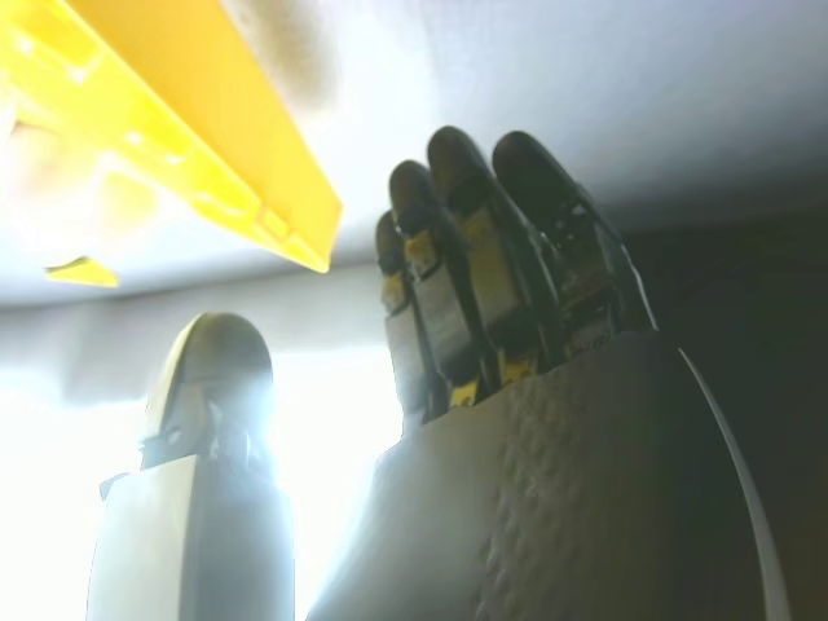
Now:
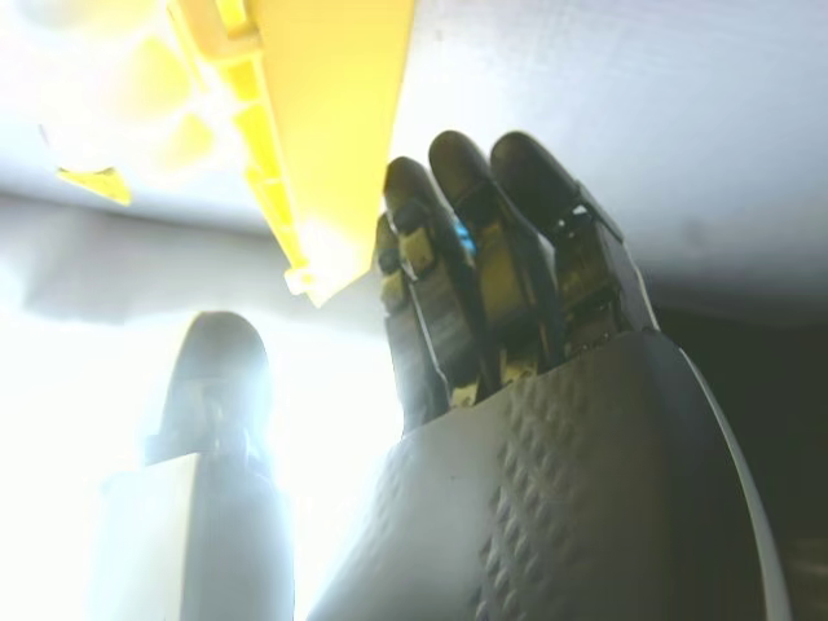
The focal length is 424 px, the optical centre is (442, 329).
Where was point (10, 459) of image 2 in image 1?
[85, 539]
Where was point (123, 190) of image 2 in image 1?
[107, 274]
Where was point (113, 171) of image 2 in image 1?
[86, 258]
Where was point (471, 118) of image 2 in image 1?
[336, 93]
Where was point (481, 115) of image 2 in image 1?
[344, 87]
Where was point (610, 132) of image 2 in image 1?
[478, 56]
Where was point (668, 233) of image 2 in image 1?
[614, 145]
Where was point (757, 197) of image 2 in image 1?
[683, 69]
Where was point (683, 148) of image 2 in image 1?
[565, 43]
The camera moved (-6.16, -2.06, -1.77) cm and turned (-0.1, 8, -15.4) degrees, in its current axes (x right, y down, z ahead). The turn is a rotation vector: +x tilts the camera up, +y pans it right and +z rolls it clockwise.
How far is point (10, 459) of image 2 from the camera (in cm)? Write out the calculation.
In image 1: (85, 539)
Lens distortion: too large to triangulate
Depth ≈ 38.5 cm
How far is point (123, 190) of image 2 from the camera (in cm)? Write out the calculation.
In image 1: (107, 274)
Lens distortion: small
Without the rotation = (107, 274) rotated by (0.1, -8, 15.4) degrees = (31, 159)
Disparity in x = 31 - 123 = -92 px
Pixels from centre = 31 - 442 = -411 px
Depth = (focal length * move right - pixels from centre * move ahead) / disparity = (424 * (-6.16) - (-411) * (-1.77)) / (-92) = (-2611.84 - 727.47) / (-92) = -3339.31 / (-92) = 36.3 cm
